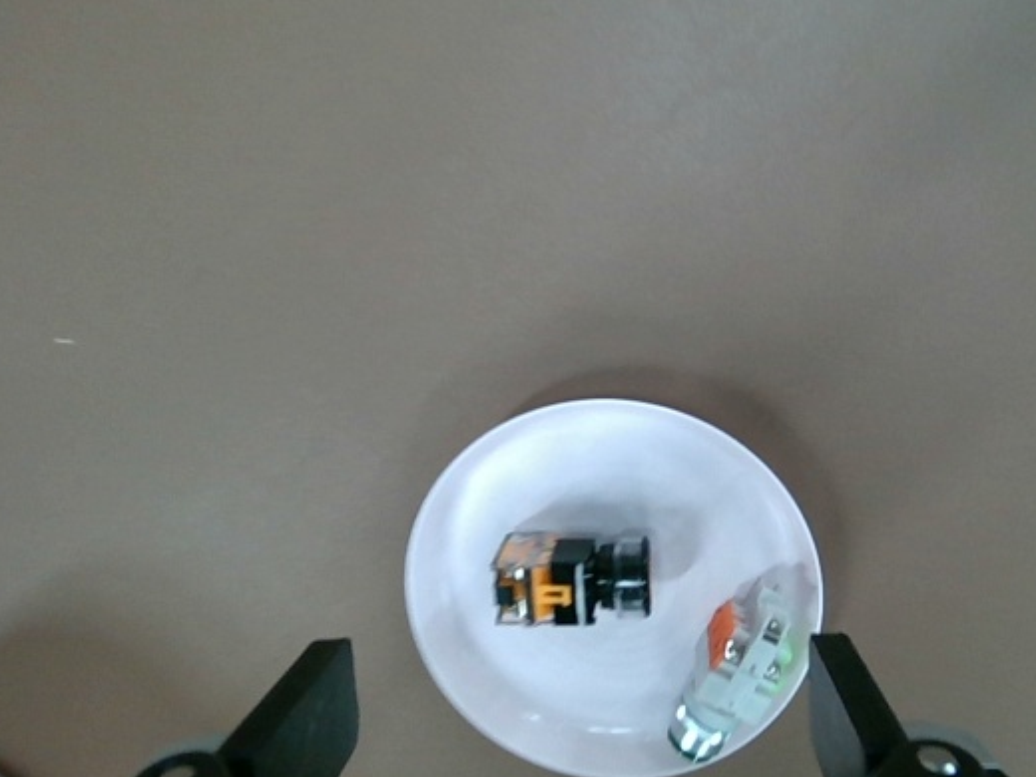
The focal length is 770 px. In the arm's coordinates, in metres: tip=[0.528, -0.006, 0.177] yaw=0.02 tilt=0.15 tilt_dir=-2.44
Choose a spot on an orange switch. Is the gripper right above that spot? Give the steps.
Orange switch: pixel (570, 578)
Spot straight below the gripper: (650, 422)
Gap right in the picture ≈ -0.031 m
Gap up in the picture ≈ -0.061 m
Picture right, in the arm's axes = (cos(yaw), sin(yaw)) = (cos(0.02), sin(0.02)) = (1.000, 0.020)
Picture up, in the arm's axes = (-sin(yaw), cos(yaw)) = (-0.020, 1.000)
Move = gap right × picture right + gap up × picture up = -0.031 × (1.000, 0.020) + (-0.061) × (-0.020, 1.000) = (-0.030, -0.062) m
Target = tip + move = (0.528, -0.006) + (-0.030, -0.062) = (0.498, -0.068) m
Distance to move = √((-0.030)² + (-0.062)²) = 0.069 m
Lined up (within 0.02 m)? 0.069 ≥ 0.02, so no
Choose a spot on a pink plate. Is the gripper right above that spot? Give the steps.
Pink plate: pixel (459, 509)
Spot straight below the gripper: (650, 422)
Gap right in the picture ≈ -0.087 m
Gap up in the picture ≈ -0.042 m
Picture right, in the arm's axes = (cos(yaw), sin(yaw)) = (cos(0.02), sin(0.02)) = (1.000, 0.020)
Picture up, in the arm's axes = (-sin(yaw), cos(yaw)) = (-0.020, 1.000)
Move = gap right × picture right + gap up × picture up = -0.087 × (1.000, 0.020) + (-0.042) × (-0.020, 1.000) = (-0.086, -0.044) m
Target = tip + move = (0.528, -0.006) + (-0.086, -0.044) = (0.442, -0.050) m
Distance to move = √((-0.086)² + (-0.044)²) = 0.097 m
Lined up (within 0.02 m)? 0.097 ≥ 0.02, so no
